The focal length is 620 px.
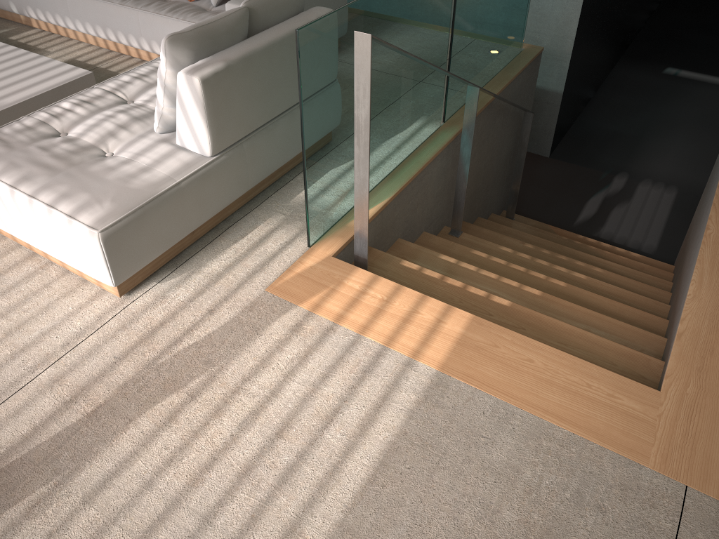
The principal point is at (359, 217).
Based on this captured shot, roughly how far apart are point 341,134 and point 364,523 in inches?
59.9

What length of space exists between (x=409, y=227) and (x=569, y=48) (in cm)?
315

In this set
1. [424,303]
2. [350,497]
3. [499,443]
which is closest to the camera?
[350,497]

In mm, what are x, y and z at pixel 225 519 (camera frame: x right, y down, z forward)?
(-380, 859, 1762)

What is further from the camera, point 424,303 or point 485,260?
point 485,260

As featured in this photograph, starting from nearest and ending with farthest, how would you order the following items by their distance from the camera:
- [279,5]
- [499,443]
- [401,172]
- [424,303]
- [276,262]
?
1. [499,443]
2. [424,303]
3. [276,262]
4. [279,5]
5. [401,172]

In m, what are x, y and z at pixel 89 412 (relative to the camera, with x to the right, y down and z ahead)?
(-0.89, 0.64, 2.05)

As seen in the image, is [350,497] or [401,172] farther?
[401,172]

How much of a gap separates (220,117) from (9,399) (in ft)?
4.21

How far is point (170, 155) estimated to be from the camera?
261 centimetres

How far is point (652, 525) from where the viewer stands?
5.76 feet

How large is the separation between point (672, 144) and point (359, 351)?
5492 mm

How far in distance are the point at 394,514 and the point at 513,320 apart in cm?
109

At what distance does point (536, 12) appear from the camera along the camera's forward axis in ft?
18.4

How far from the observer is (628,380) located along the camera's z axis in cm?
217

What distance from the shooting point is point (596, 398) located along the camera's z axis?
2.10 metres

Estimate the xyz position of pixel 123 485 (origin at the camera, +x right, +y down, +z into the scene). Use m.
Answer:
(-0.70, 0.80, 1.84)

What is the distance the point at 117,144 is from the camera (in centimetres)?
270

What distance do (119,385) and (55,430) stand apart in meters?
0.23

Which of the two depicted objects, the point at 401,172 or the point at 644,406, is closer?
the point at 644,406

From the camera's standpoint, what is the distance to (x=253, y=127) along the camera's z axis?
9.15 feet

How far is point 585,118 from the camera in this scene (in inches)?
274

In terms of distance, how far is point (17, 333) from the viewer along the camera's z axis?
2.33 meters
